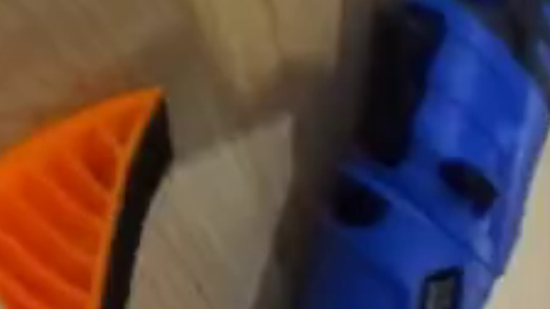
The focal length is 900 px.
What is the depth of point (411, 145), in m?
0.207
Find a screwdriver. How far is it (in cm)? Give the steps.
Location: (457, 133)
Opposite edges: (355, 113), (534, 168)
Size in the image = √((534 - 355)² + (168 - 113)²) = 187 px
Actual size ≈ 4.4 cm
Distance from the camera = focal length × actual size / size in the image = 900 × 4.4 / 187 = 21.2 cm
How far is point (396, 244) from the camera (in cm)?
20.5
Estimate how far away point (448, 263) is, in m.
0.205
